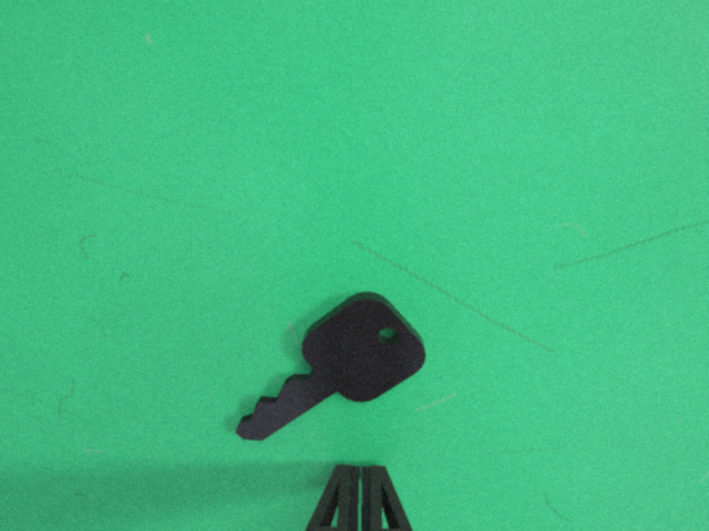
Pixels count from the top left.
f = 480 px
Q: Distance of the spot at pixel 184,291 from the lens (mm)?
A: 94 millimetres.
Q: which one closer to camera, the spot at pixel 37,9 or the key at 342,363?
A: The spot at pixel 37,9.
Q: Distance from camera to the spot at pixel 99,251: does it exceed 39 millimetres? Write 1 for yes and 0 for no.
A: 1
Q: the depth at the spot at pixel 545,360 (mm)?
A: 98 millimetres.
